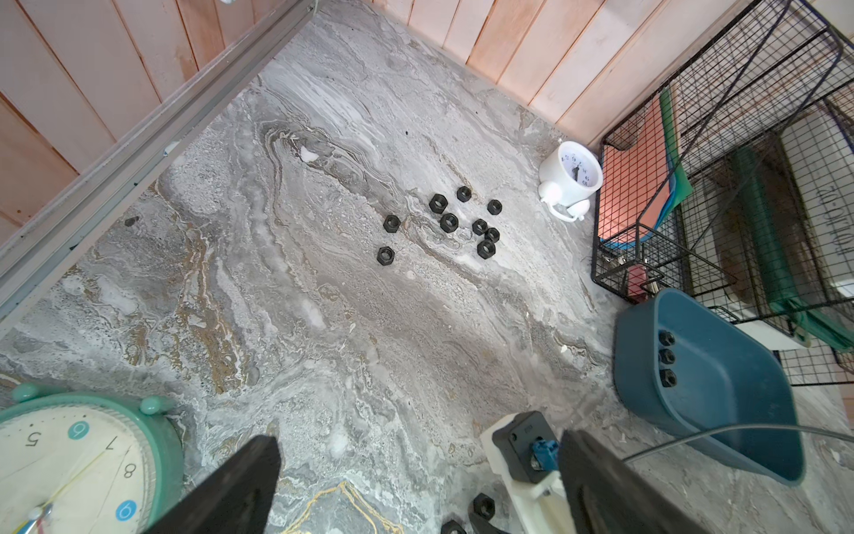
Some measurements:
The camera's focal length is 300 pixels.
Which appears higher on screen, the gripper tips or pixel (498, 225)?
pixel (498, 225)
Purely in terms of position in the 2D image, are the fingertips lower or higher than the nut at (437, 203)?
lower
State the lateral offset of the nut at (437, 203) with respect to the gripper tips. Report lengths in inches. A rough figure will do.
right by 1
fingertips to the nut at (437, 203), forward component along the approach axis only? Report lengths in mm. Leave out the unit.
320
